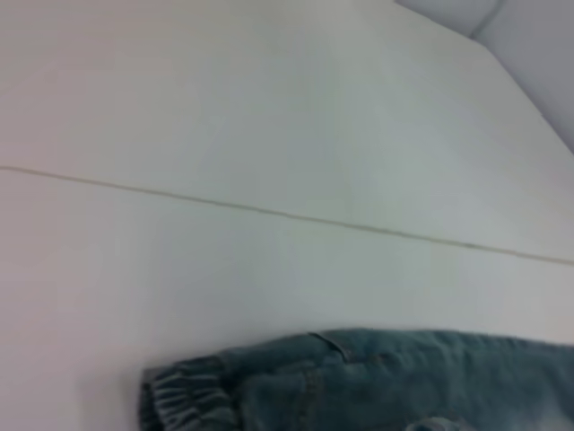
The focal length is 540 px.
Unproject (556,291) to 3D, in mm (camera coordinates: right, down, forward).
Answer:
(301, 80, 604)

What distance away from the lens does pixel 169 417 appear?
0.259 m

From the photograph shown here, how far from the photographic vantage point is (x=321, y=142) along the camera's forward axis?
54.6cm

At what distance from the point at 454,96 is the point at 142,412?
0.725 meters

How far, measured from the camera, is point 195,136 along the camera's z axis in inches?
17.51

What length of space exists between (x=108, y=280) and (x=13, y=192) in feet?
0.250

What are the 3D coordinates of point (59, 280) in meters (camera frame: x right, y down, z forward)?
(-0.121, 0.034, 0.301)

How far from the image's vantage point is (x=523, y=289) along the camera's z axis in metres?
0.567

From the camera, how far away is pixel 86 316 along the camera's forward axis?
295mm

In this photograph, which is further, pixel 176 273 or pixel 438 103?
pixel 438 103

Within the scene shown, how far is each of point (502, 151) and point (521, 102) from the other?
10.67 inches

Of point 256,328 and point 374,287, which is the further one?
point 374,287

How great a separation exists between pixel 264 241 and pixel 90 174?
0.425 feet

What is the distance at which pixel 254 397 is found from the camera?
277mm

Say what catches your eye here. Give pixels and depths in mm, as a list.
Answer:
- ruched waistband (184, 399): 265 mm

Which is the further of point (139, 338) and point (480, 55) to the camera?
point (480, 55)

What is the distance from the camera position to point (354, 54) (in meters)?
0.746

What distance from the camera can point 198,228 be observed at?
1.247 feet
